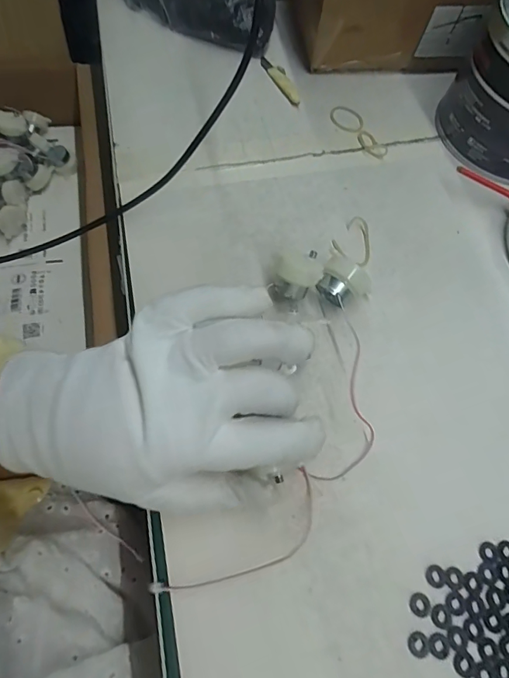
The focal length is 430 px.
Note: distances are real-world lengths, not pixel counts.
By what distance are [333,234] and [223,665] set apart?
0.265 m

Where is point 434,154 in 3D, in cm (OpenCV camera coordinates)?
(15.6, -16.3, 35.6)

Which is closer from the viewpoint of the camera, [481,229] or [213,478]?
[213,478]

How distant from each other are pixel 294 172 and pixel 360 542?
26.5cm

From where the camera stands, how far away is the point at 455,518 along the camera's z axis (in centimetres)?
26.5

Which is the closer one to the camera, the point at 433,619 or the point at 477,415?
the point at 433,619

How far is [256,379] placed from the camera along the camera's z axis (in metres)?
0.214

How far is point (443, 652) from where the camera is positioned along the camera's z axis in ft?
0.798

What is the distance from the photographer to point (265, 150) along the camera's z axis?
1.131ft

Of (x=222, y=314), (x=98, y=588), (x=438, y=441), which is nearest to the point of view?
(x=222, y=314)

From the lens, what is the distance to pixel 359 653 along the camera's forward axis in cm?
24.1

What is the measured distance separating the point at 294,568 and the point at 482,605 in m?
0.101

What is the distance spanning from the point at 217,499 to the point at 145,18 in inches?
17.61

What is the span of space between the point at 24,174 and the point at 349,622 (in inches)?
20.56

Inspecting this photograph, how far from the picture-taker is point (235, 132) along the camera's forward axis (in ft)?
1.156

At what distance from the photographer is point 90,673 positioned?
322 millimetres

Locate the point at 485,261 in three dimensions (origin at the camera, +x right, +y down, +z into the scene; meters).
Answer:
(0.177, -0.063, 0.327)

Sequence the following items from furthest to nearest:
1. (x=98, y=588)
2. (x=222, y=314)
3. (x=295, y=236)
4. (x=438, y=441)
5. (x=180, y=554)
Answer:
(x=98, y=588), (x=295, y=236), (x=438, y=441), (x=180, y=554), (x=222, y=314)

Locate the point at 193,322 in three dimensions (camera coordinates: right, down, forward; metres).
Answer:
(-0.031, -0.011, 0.218)

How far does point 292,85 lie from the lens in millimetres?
367

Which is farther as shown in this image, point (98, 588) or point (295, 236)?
point (98, 588)

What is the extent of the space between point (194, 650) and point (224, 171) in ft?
1.007

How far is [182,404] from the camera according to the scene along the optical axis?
20.8 cm
